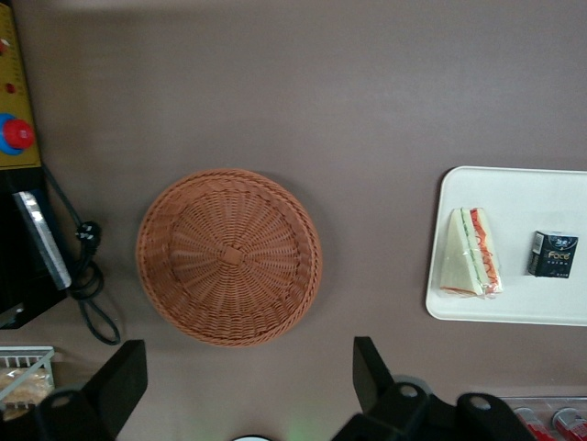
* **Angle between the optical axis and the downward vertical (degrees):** 12
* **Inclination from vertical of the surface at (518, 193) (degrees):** 90
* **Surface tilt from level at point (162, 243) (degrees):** 55
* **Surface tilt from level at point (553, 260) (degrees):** 3
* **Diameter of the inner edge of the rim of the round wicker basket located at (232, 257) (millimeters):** 273
